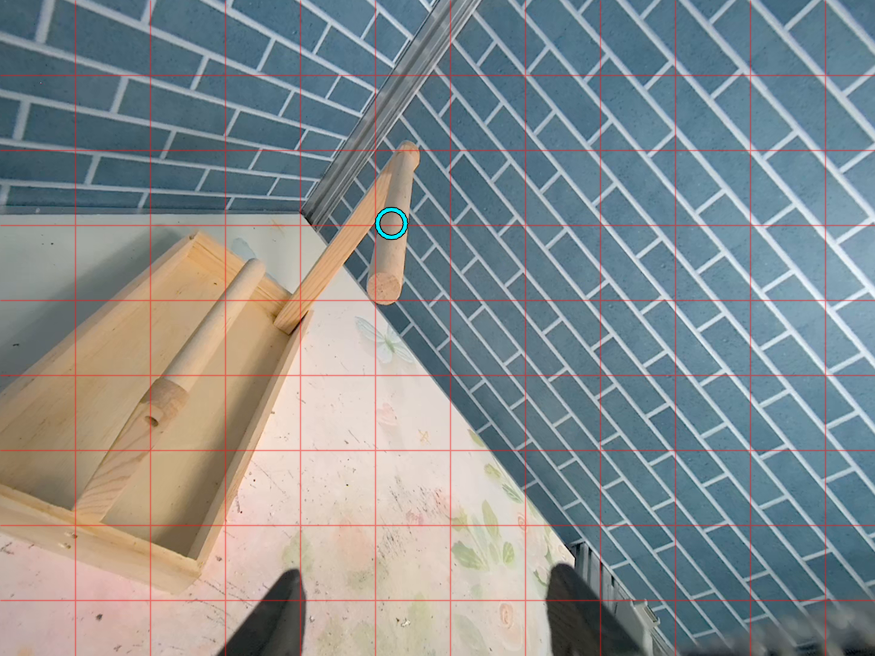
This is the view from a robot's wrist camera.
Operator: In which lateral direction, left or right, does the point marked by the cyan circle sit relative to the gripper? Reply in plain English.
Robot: The point marked by the cyan circle lies to the gripper's left.
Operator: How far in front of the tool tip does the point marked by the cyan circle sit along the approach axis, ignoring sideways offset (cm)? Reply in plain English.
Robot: To be level with the point marked by the cyan circle, the gripper must still advance 18.8 cm.
